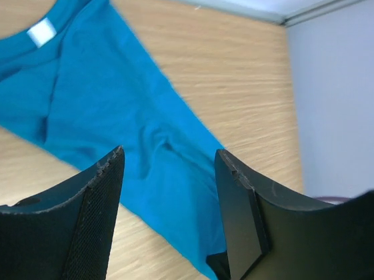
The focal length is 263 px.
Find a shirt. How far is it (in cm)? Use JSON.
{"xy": [97, 107], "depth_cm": 35.9}
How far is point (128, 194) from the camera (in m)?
0.385
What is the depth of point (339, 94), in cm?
67.0
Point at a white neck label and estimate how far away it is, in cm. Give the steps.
Pixel: (42, 31)
Edges: (32, 40), (52, 24)
Span in pixels = sqrt((52 - 32)^2 + (40 - 24)^2) = 26 px
Real span ≈ 3.2 cm
Depth = focal length * real span / span in pixels = 263 * 3.2 / 26 = 32.4 cm
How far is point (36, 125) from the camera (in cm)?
31.4
